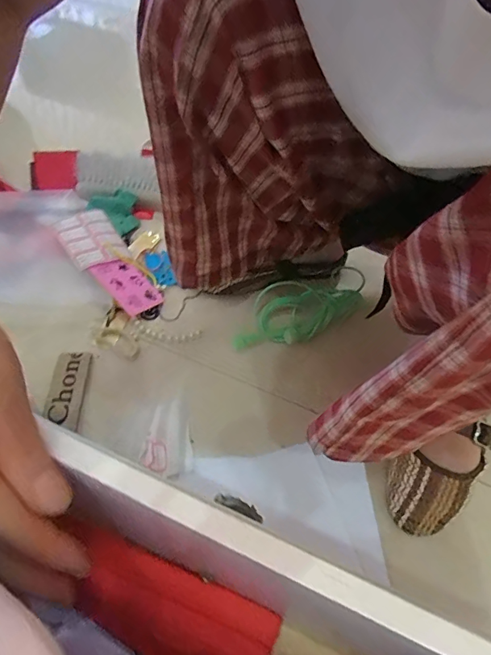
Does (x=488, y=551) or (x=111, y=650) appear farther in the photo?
(x=488, y=551)

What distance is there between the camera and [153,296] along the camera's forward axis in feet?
1.992

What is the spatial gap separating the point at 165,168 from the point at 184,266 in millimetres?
130

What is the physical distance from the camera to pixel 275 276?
2.074 feet

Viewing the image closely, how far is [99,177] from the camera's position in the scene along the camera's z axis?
737 mm

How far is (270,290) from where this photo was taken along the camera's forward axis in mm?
586

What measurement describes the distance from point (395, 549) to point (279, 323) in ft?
1.033

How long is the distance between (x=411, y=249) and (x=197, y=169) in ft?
0.761

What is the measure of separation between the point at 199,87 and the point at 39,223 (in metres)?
0.466

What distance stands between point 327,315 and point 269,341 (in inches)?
3.48

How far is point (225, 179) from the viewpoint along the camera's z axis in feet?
1.291

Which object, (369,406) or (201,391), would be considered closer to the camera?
(369,406)

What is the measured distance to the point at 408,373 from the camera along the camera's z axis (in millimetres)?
243

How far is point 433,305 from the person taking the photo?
26.9 centimetres

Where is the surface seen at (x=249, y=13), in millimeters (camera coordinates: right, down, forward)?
(2, -192, 256)

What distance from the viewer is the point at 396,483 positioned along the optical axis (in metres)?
0.450

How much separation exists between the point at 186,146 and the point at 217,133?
5.6 cm

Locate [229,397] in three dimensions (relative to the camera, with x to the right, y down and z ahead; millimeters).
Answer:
(-20, 88, 527)

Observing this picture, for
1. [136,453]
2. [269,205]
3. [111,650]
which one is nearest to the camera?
[111,650]

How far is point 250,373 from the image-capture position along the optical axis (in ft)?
1.789

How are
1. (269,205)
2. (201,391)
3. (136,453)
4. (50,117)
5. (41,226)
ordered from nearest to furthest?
1. (269,205)
2. (136,453)
3. (201,391)
4. (41,226)
5. (50,117)

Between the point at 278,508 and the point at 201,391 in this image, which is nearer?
the point at 278,508

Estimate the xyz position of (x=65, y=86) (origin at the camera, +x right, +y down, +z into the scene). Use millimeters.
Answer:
(-320, -427, 743)
